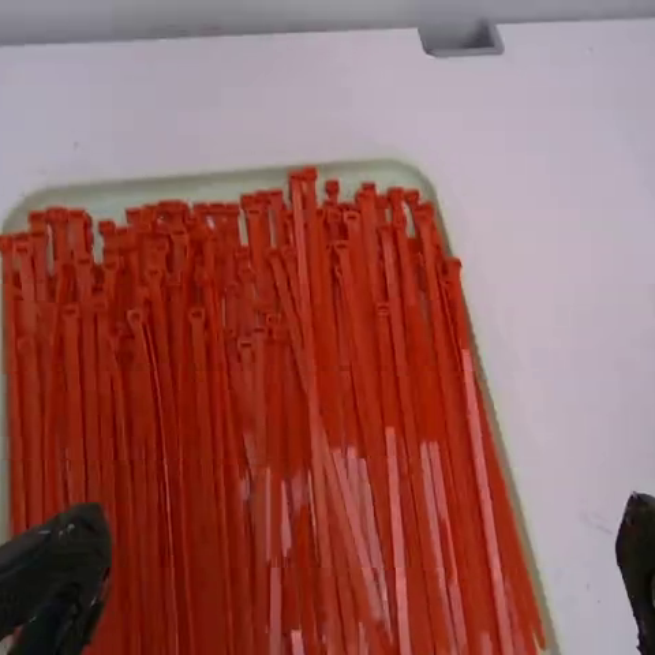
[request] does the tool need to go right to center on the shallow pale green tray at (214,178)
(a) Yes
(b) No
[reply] b
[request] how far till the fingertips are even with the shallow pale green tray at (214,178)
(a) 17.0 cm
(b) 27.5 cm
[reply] b
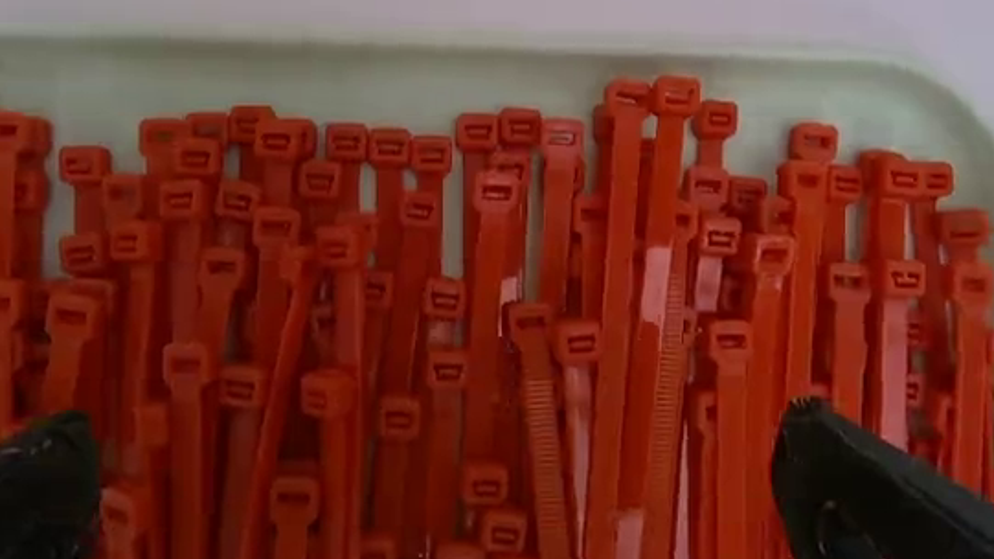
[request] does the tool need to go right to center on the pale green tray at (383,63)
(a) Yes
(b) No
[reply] b
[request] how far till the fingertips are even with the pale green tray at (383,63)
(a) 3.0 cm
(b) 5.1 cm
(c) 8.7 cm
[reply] c
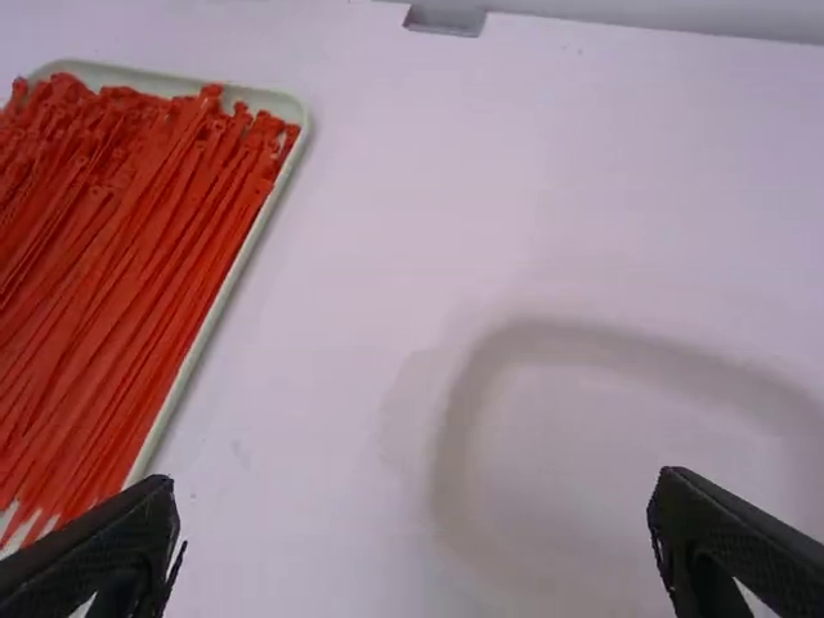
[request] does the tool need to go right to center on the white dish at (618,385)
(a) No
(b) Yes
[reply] b
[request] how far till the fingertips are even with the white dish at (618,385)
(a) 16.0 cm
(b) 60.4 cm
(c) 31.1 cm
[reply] a
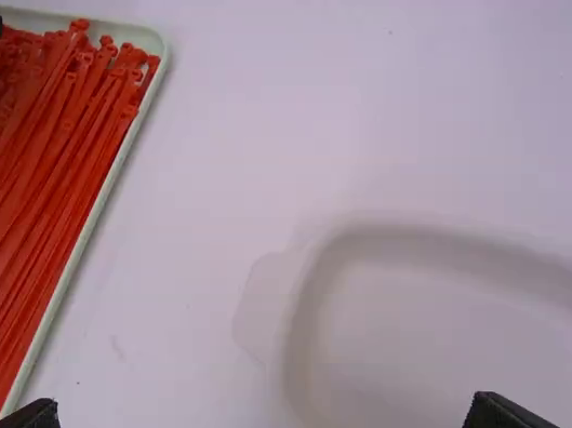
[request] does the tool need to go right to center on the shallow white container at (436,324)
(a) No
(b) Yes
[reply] b
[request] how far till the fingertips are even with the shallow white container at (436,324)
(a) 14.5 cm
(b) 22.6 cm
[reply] a
